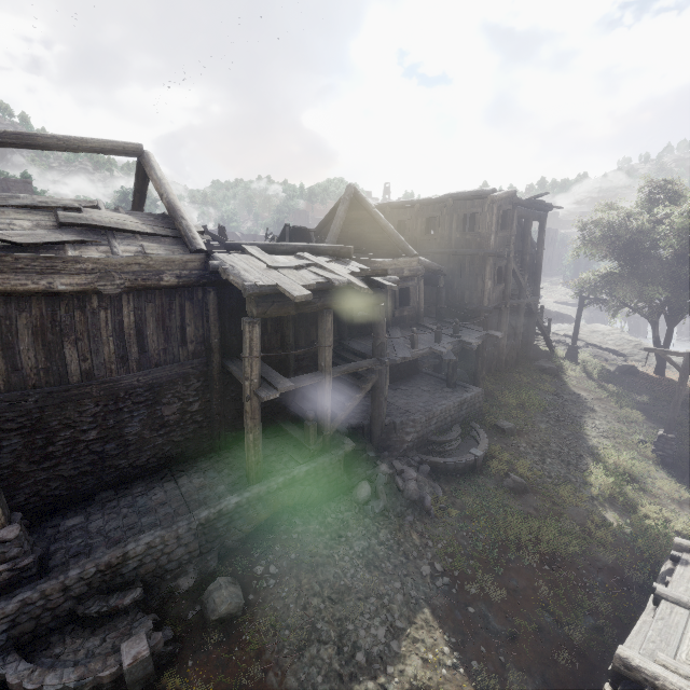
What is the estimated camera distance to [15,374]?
289 inches

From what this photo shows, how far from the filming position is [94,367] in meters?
8.15

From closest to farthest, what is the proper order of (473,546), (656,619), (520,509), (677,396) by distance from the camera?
(656,619), (473,546), (520,509), (677,396)

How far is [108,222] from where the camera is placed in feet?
28.3

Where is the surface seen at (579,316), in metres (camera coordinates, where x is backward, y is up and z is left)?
(-24.31, 2.01, -16.52)

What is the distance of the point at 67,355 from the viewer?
777 cm

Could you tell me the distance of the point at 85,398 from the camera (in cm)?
818

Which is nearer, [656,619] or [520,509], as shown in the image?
[656,619]

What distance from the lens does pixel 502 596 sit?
340 inches

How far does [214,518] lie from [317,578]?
9.53 ft

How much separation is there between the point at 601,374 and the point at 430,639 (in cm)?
2247

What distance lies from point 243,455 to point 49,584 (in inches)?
192

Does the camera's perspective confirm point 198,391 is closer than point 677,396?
Yes

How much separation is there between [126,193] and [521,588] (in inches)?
3041

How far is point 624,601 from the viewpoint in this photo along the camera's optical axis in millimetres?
8891

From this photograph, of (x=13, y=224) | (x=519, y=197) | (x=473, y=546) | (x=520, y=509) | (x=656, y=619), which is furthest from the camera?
(x=519, y=197)

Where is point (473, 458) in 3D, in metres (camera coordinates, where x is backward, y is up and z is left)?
(-12.25, -4.04, -4.57)

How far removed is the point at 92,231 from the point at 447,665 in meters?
12.6

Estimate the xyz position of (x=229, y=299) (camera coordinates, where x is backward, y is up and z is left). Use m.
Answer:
(-9.99, 1.33, 3.36)

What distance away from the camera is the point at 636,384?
22.5m

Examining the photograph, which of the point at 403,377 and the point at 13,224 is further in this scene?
the point at 403,377

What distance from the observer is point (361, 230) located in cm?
1728

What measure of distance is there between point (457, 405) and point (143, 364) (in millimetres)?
11076
